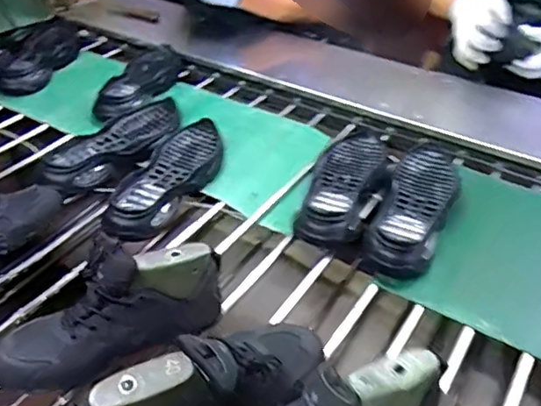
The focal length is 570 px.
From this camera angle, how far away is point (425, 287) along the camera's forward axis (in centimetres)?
81.7

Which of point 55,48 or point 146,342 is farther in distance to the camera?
point 55,48

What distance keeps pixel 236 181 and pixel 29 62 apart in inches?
28.41

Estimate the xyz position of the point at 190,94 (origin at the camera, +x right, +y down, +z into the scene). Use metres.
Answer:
(-0.182, -0.247, 1.284)

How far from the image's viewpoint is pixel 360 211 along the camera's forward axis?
3.236ft

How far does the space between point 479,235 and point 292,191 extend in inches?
12.70

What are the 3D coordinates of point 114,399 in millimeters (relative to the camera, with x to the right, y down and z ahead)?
(-146, 184, 541)

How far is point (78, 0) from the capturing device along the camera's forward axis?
1771mm

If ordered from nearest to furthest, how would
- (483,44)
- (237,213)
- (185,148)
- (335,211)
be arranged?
(335,211)
(237,213)
(185,148)
(483,44)

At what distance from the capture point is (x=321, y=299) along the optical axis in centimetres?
123.8

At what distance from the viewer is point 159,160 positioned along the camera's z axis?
3.309 ft

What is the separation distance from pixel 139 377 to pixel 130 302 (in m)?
0.121

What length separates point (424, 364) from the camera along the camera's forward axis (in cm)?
57.6

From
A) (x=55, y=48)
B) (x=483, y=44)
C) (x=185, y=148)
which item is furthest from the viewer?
(x=55, y=48)

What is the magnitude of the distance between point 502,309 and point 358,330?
42.6 centimetres

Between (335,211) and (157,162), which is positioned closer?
(335,211)

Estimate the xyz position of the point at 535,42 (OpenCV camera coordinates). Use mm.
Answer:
(585, -355, 1249)

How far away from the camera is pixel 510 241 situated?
917 millimetres

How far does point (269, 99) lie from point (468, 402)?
74.8 cm

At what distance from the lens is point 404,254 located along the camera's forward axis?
83.1 cm

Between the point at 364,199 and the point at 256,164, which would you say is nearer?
the point at 364,199

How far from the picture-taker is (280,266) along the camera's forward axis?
1.193 meters

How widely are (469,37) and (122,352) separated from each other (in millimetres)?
1005
